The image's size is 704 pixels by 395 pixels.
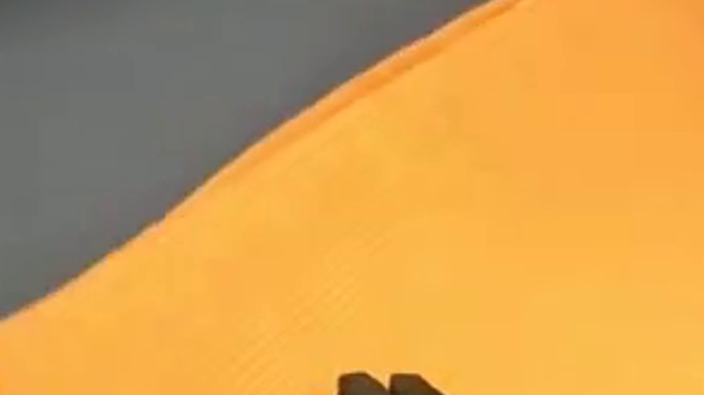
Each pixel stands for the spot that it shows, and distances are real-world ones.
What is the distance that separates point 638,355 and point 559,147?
0.08m

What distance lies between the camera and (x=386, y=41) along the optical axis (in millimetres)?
299

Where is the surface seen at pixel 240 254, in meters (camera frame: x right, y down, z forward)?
(-0.029, 0.015, 0.201)

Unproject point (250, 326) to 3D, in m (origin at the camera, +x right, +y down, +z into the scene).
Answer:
(-0.026, 0.032, 0.191)

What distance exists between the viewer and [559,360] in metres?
0.24

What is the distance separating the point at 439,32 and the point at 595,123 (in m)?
0.07

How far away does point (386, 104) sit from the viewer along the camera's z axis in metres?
0.25

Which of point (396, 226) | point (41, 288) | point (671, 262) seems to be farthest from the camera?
point (671, 262)

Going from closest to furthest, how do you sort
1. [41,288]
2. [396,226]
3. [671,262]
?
[41,288] → [396,226] → [671,262]

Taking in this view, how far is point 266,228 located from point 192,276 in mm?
27

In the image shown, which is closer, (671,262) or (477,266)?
(477,266)

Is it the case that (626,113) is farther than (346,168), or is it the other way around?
(626,113)

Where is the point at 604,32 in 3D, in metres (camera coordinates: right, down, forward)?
(0.101, -0.065, 0.325)

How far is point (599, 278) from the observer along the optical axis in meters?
0.27

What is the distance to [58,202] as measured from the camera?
197mm

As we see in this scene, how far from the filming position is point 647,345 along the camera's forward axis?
0.888ft

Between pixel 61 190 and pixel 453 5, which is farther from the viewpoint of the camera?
pixel 453 5

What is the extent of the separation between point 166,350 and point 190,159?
0.07 metres

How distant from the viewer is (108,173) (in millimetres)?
209

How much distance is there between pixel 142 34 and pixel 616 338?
0.18 m

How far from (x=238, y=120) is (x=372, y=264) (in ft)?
0.21

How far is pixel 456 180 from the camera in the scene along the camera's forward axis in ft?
0.81

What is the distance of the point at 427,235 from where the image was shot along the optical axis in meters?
0.23
